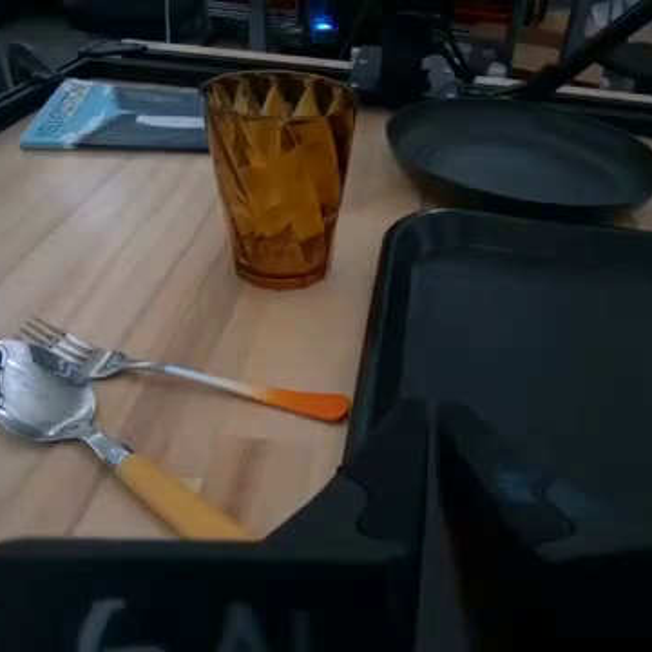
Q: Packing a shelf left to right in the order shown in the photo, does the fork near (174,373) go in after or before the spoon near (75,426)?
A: after
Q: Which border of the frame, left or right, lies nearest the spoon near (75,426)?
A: left
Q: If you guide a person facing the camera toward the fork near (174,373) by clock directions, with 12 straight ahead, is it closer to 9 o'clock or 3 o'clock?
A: 3 o'clock
